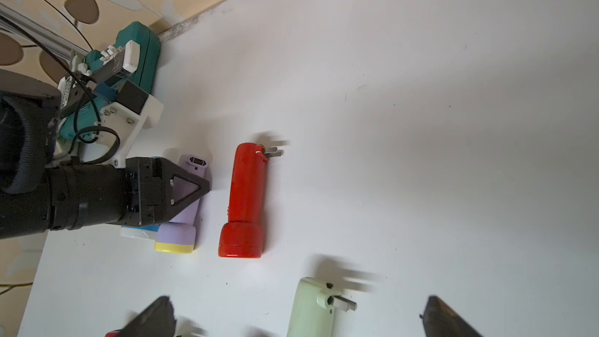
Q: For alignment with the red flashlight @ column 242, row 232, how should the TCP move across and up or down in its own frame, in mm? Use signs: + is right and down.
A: (-59, 76)
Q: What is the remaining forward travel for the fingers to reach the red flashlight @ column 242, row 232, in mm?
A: 140
